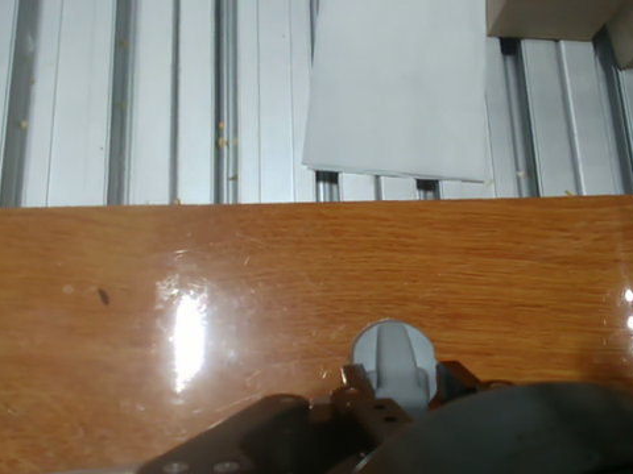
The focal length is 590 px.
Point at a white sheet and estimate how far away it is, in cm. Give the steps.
Location: (396, 116)
Edge pixels: (311, 90), (484, 90)
Apparent size = 484 - 311 = 173 px
True size ~ 8.1 cm
Distance from the camera = focal length * true size / apparent size = 590 * 8.1 / 173 = 27.6 cm
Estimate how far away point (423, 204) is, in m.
0.262
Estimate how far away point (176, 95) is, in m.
0.271
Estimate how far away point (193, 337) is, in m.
0.243
